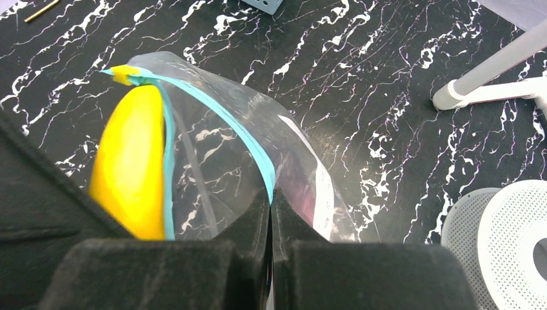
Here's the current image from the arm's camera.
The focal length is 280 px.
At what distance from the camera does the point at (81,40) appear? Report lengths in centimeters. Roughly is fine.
Roughly 41 centimeters.

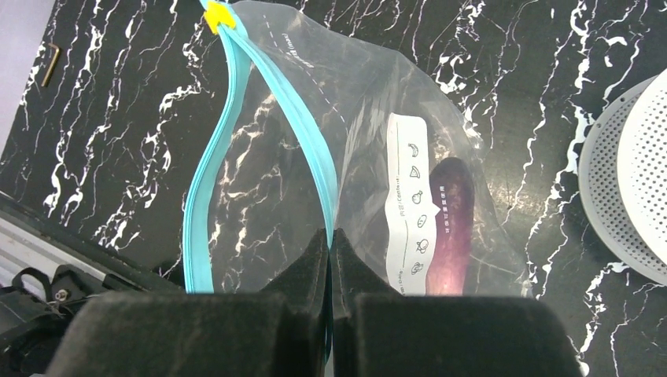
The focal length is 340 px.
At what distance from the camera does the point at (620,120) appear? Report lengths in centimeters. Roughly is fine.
Roughly 31 centimeters.

